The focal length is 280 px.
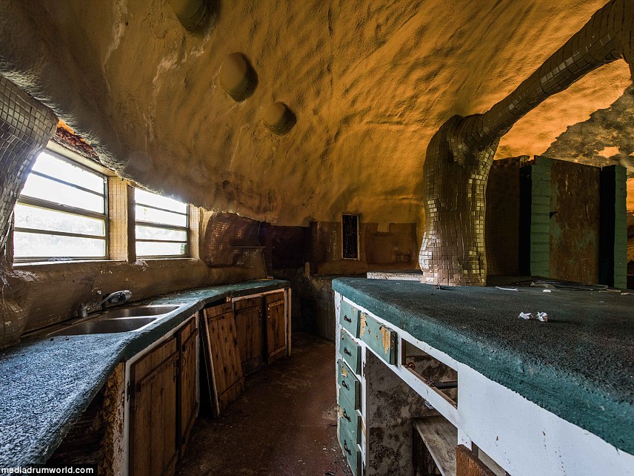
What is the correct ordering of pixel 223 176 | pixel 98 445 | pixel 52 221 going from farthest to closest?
pixel 223 176, pixel 52 221, pixel 98 445

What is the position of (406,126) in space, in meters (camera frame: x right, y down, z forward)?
(1.29, -1.61, 4.12)

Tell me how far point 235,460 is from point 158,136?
8.47 ft

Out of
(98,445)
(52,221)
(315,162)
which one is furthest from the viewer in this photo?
(315,162)

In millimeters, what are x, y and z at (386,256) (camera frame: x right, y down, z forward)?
(1319, 362, 5440)

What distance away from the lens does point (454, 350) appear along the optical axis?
0.81m

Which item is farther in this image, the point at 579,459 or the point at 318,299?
the point at 318,299

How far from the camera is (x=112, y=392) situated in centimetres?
124

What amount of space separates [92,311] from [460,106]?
4.55 metres

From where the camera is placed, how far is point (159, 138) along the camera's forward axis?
2.34 meters

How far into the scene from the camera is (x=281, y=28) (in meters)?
2.74

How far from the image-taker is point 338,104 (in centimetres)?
363

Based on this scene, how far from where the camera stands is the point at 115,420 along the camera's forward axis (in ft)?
4.09

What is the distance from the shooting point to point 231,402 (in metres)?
2.80

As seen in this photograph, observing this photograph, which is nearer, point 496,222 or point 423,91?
point 496,222

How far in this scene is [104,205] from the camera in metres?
2.60

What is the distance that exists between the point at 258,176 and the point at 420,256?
2.60 metres

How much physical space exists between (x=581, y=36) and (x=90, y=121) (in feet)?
7.72

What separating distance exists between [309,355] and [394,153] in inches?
133

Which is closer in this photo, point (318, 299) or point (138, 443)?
point (138, 443)

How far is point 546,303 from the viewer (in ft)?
3.91

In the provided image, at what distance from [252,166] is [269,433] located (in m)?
2.89

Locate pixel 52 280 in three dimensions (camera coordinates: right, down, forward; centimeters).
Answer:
(-169, 27, 178)
